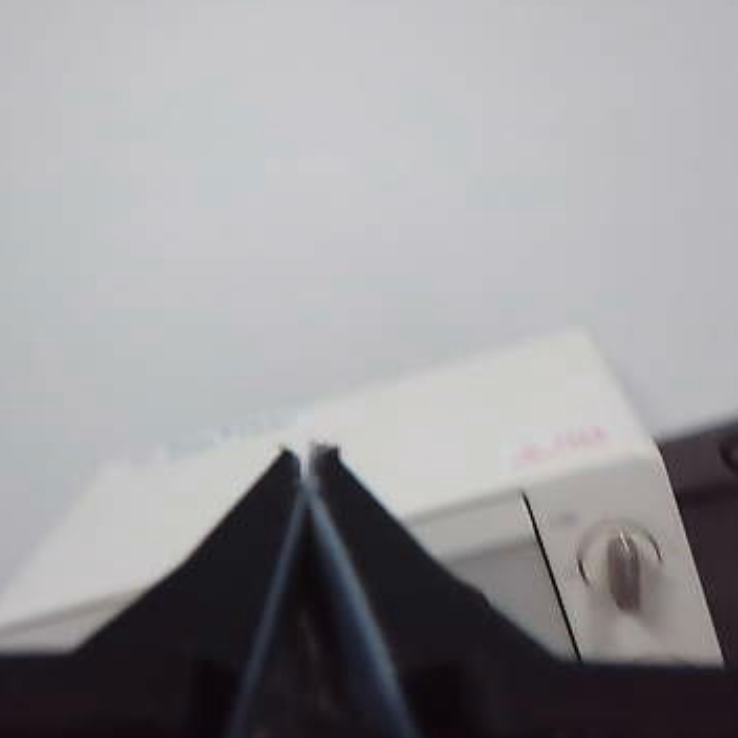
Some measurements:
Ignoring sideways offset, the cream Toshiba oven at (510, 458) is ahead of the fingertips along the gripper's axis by 294 millimeters.
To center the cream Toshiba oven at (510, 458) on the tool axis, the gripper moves 99 millimeters to the right and 178 millimeters down.
